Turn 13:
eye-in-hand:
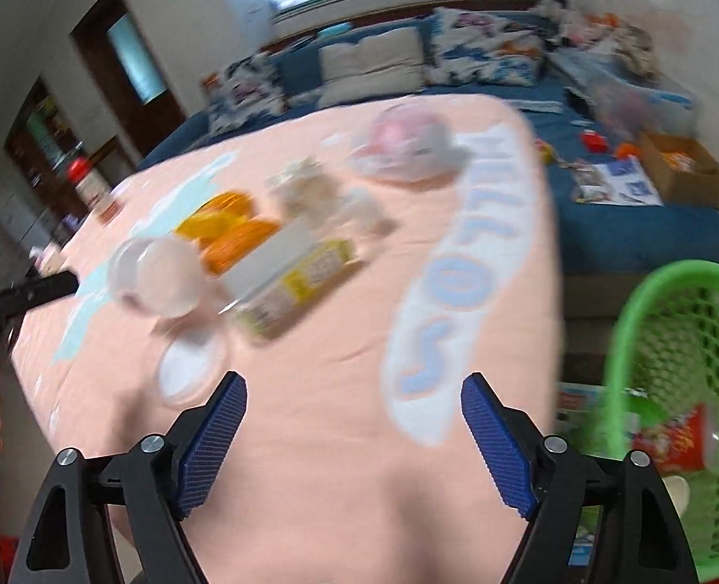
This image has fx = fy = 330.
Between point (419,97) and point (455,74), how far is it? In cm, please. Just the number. 116.2
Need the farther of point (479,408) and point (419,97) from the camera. point (419,97)
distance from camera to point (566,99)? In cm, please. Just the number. 95.3
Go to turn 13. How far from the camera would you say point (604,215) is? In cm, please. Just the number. 60.2
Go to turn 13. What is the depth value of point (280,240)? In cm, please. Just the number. 27.2
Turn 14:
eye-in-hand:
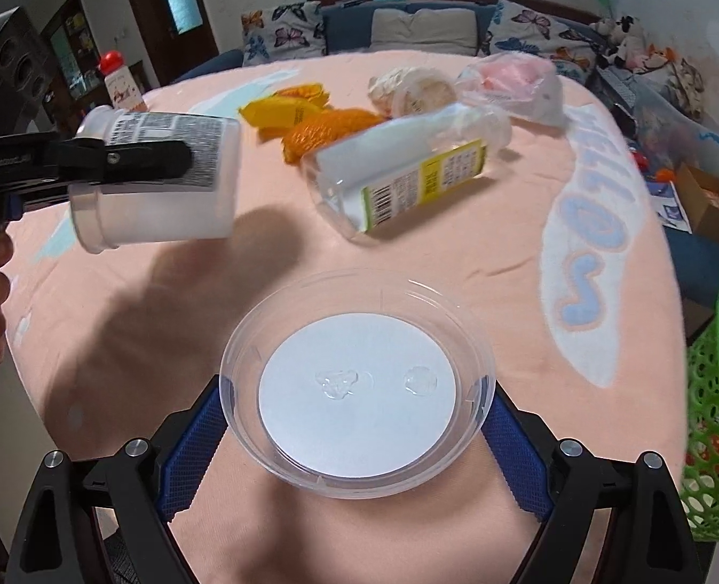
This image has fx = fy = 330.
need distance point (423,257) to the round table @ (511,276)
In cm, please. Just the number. 5.1
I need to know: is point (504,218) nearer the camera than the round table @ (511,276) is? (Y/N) N
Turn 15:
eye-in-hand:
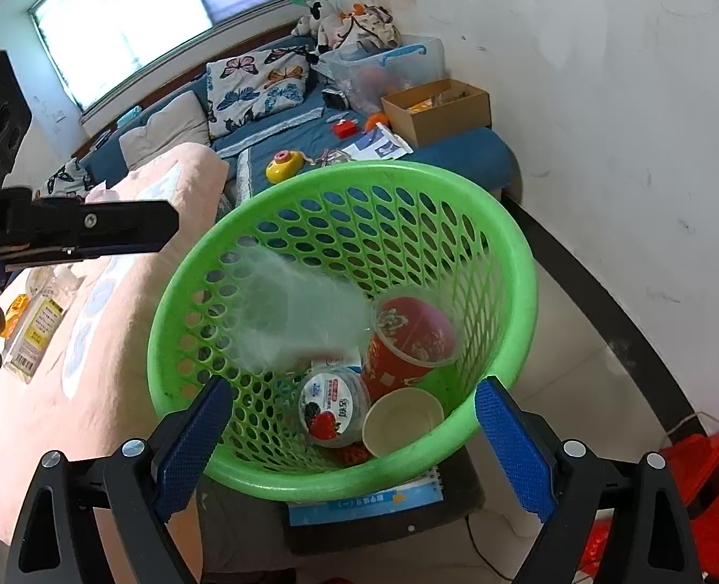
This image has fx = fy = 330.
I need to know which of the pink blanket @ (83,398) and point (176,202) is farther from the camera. point (176,202)
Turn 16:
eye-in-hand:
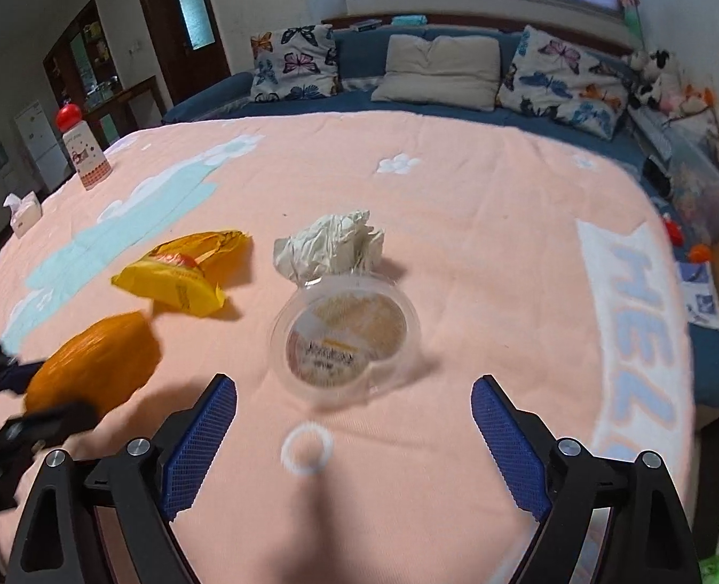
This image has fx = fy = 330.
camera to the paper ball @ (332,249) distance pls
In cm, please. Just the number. 17.6
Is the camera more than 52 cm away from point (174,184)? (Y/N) N
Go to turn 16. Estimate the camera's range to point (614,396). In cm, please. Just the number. 13.7
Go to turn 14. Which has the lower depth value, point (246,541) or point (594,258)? point (246,541)
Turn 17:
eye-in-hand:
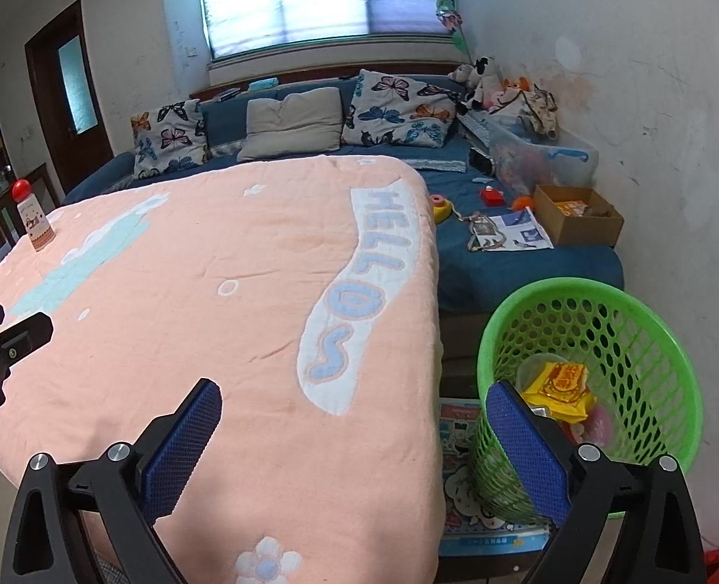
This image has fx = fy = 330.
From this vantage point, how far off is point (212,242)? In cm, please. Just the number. 42.4
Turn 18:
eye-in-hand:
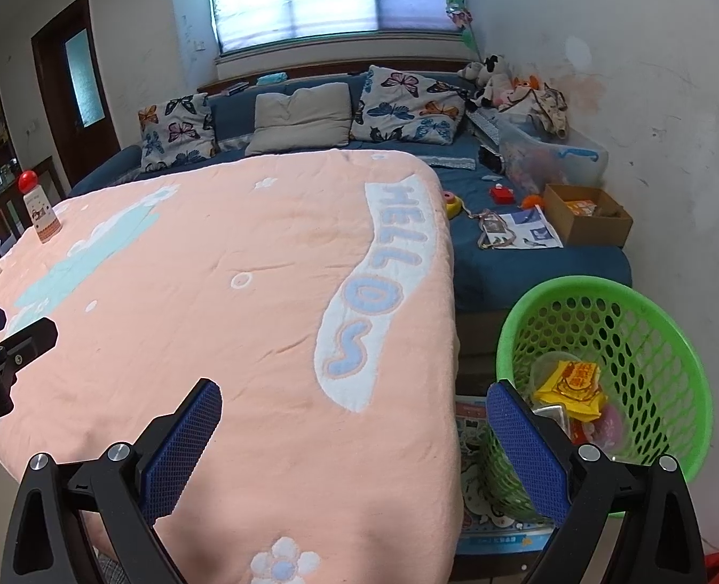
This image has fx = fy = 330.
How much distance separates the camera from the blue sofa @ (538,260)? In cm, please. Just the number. 80.0
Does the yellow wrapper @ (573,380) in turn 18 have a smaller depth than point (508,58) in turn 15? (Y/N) Y
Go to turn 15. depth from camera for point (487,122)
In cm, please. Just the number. 81.4
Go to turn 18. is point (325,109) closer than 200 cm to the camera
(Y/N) Y
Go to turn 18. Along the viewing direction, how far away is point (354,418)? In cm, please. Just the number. 22.2
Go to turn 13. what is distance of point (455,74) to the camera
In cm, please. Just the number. 131.8
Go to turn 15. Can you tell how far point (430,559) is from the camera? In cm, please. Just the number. 53.2
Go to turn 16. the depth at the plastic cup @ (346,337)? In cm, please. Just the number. 14.5
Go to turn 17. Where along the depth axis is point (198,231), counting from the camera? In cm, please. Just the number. 45.3
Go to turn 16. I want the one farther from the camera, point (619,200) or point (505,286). point (619,200)
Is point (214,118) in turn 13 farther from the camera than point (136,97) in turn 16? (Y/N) N
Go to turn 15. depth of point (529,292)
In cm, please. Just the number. 16.1
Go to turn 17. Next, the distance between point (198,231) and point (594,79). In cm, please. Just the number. 126.7
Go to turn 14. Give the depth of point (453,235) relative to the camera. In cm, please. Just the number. 18.9
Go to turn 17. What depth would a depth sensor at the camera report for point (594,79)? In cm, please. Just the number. 73.2
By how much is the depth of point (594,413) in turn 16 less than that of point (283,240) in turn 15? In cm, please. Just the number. 18.3
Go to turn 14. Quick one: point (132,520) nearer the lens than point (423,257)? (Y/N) Y
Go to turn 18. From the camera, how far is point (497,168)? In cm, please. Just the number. 120.3
